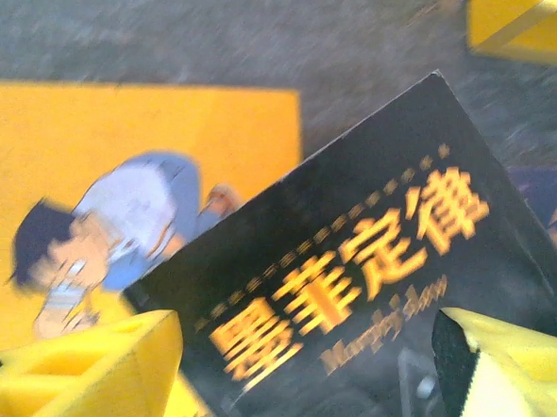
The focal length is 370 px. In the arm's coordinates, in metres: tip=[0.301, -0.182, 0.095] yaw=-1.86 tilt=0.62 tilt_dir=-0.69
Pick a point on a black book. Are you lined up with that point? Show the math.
Black book: pixel (307, 299)
Spot straight below the gripper: (268, 296)
Error right in the image ≈ 0.015 m
Error up in the image ≈ -0.002 m
Image right, in the arm's axes = (cos(yaw), sin(yaw)) = (cos(-1.86), sin(-1.86)) = (-0.285, -0.958)
Image up, in the arm's axes = (-sin(yaw), cos(yaw)) = (0.958, -0.285)
Move = error right × image right + error up × image up = 0.015 × (-0.285, -0.958) + (-0.002) × (0.958, -0.285) = (-0.006, -0.014) m
Target = tip + move = (0.301, -0.182) + (-0.006, -0.014) = (0.295, -0.196) m
Distance to move = √((-0.006)² + (-0.014)²) = 0.015 m
Lined up (within 0.02 m)? 0.015 < 0.02, so yes
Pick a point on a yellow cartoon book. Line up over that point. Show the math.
Yellow cartoon book: pixel (116, 174)
Spot straight below the gripper: (268, 296)
Error right in the image ≈ -0.060 m
Error up in the image ≈ 0.049 m
Image right, in the arm's axes = (cos(yaw), sin(yaw)) = (cos(-1.86), sin(-1.86)) = (-0.285, -0.958)
Image up, in the arm's axes = (-sin(yaw), cos(yaw)) = (0.958, -0.285)
Move = error right × image right + error up × image up = -0.060 × (-0.285, -0.958) + 0.049 × (0.958, -0.285) = (0.064, 0.044) m
Target = tip + move = (0.301, -0.182) + (0.064, 0.044) = (0.365, -0.138) m
Distance to move = √(0.064² + 0.044²) = 0.078 m
Lined up to begin with (within 0.02 m)? 0.078 ≥ 0.02, so no
